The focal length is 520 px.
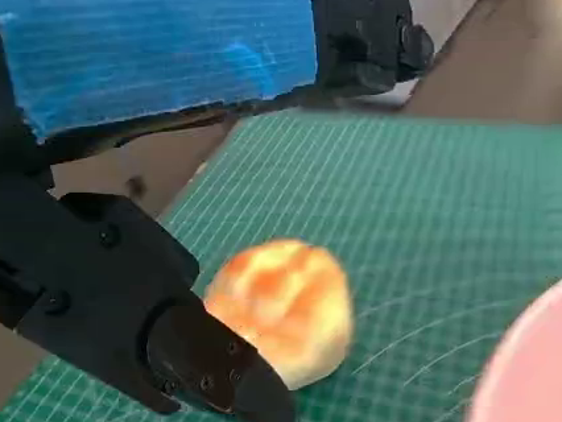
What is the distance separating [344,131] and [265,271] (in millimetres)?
206

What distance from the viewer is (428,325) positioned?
0.900ft

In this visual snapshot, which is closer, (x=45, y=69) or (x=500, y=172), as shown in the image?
(x=45, y=69)

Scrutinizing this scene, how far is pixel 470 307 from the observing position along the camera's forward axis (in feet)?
0.909

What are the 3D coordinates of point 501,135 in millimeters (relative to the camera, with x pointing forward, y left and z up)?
(390, -173, 59)

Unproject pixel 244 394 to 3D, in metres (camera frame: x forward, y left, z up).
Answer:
(0.101, 0.007, -0.035)

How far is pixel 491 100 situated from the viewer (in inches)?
59.45

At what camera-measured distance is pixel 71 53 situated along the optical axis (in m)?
0.058

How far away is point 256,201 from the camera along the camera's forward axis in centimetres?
38.1

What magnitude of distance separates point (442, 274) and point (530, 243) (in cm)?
6.0

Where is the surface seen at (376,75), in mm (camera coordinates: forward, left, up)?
(115, -22, 31)

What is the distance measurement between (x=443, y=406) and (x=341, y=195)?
16.8 centimetres

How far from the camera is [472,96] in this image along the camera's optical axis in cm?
154.5

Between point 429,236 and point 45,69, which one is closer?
point 45,69

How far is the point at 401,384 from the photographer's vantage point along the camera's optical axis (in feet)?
0.826

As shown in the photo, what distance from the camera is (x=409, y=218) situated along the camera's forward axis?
339 mm

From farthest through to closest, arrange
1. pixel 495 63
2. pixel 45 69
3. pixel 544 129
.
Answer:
pixel 495 63 → pixel 544 129 → pixel 45 69

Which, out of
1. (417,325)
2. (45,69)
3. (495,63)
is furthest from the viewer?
(495,63)

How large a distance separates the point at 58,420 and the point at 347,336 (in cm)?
15.1

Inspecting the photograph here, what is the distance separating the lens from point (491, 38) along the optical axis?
181.3 cm

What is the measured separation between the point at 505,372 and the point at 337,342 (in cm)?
10.4

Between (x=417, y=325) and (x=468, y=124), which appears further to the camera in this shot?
(x=468, y=124)

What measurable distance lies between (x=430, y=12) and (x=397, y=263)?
5.014 feet
